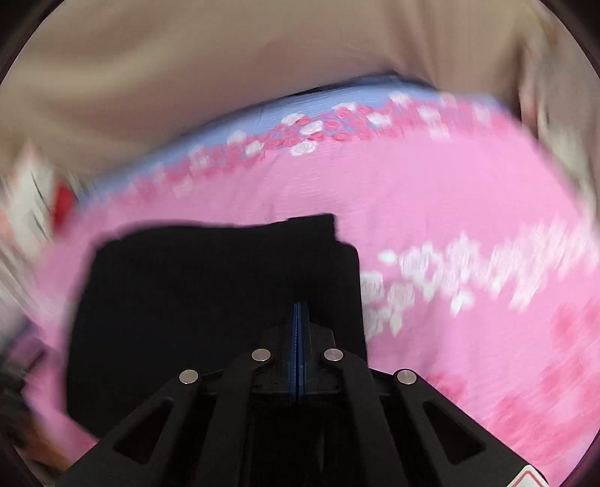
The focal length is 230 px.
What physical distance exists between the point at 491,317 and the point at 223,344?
0.18 meters

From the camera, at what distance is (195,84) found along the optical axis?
0.28 meters

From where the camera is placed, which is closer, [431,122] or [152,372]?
[152,372]

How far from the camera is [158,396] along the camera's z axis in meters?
0.05

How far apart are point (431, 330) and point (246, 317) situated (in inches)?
4.71

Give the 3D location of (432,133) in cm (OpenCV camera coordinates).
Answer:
(17.1, -15.6, 24.0)

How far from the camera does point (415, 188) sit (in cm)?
19.6

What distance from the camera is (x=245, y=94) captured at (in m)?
0.34

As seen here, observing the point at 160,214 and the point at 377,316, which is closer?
the point at 377,316

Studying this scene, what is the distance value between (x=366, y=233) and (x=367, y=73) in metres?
0.35

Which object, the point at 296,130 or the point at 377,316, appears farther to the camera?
the point at 296,130

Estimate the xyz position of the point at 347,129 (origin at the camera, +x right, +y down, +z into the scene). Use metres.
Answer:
(0.064, -0.170, 0.285)

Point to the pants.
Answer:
(210,296)

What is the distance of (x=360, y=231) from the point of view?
0.19 m

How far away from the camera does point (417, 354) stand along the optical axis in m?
0.12

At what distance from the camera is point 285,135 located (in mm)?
319

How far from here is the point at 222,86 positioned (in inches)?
11.92

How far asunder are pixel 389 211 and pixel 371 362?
124mm
